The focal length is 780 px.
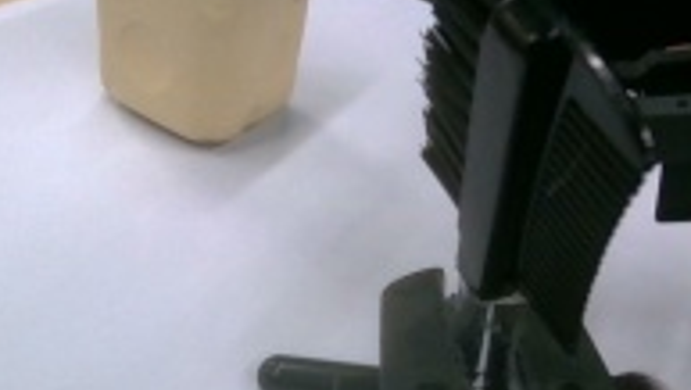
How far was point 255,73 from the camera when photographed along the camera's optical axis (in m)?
0.390

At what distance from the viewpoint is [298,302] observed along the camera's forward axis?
1.078ft

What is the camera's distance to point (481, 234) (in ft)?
0.272

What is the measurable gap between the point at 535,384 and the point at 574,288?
0.035ft

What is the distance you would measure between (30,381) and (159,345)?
4.7cm

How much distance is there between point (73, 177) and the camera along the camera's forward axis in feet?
1.200

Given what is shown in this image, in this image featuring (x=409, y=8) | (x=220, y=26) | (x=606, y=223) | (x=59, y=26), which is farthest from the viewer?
(x=409, y=8)

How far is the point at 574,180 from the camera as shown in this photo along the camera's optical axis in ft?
0.238

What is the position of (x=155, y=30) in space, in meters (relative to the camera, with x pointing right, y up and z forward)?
(-0.085, 0.073, 0.368)

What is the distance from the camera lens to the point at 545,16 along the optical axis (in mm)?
70

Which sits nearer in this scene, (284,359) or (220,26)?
(284,359)

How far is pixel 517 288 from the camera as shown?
8.7cm

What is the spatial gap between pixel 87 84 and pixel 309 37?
0.151 m

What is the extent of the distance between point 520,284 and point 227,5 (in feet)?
0.955

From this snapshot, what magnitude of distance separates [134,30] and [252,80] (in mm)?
58

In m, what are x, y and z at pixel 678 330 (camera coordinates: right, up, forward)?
(0.161, -0.065, 0.360)

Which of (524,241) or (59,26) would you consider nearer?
(524,241)

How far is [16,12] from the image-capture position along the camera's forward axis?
47.0cm

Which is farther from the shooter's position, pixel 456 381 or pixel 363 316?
pixel 363 316

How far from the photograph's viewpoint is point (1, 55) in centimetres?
43.3

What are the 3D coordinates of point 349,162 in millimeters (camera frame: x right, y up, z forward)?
(3, 16, 417)

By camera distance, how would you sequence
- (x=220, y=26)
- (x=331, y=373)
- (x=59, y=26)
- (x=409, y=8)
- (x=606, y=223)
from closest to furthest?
1. (x=606, y=223)
2. (x=331, y=373)
3. (x=220, y=26)
4. (x=59, y=26)
5. (x=409, y=8)

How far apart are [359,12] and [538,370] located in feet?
1.662
